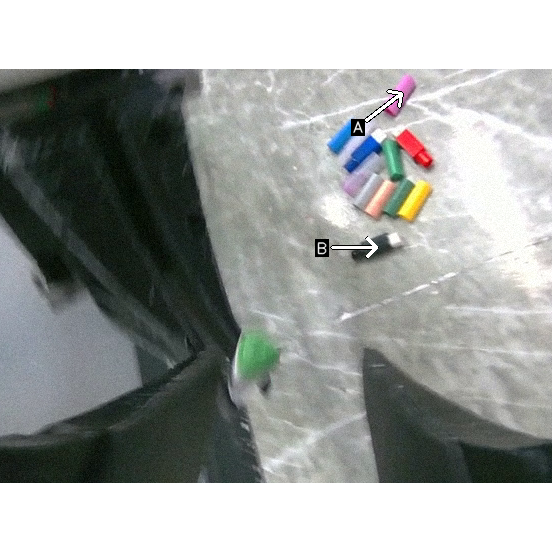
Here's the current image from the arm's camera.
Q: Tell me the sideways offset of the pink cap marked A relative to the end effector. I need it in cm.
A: Right by 8.4 centimetres.
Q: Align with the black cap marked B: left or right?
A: Right.
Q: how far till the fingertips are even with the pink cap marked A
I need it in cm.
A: 25.9 centimetres.
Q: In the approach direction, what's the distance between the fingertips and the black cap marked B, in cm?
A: 15.8 centimetres.
